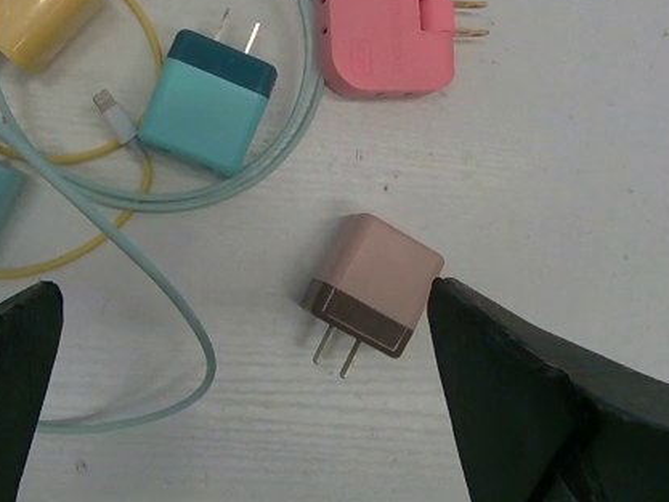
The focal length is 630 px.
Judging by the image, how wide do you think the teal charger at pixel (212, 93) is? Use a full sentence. The estimated width of the teal charger at pixel (212, 93) is 3.9 centimeters.
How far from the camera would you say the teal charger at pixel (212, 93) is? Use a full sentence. Seen from the camera, the teal charger at pixel (212, 93) lies at a depth of 22.9 centimeters.
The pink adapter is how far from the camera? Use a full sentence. The distance between the lens and the pink adapter is 25.2 centimeters.
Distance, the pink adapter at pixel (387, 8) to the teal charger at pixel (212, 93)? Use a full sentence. Taking depth into account, the pink adapter at pixel (387, 8) and the teal charger at pixel (212, 93) are 8.1 centimeters apart.
